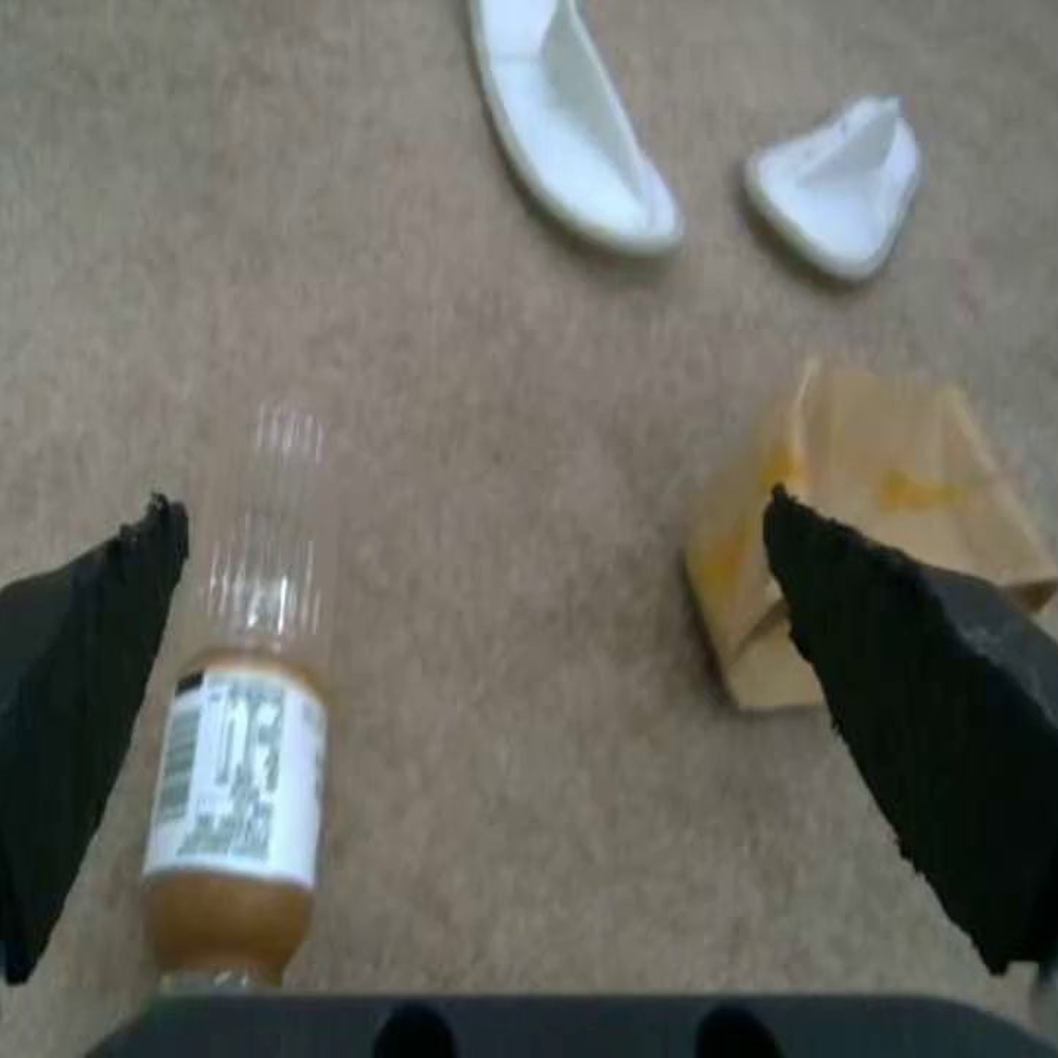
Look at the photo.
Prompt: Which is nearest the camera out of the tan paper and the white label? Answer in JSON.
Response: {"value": "white label"}

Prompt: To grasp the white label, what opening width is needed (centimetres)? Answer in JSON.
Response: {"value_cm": 5.0}

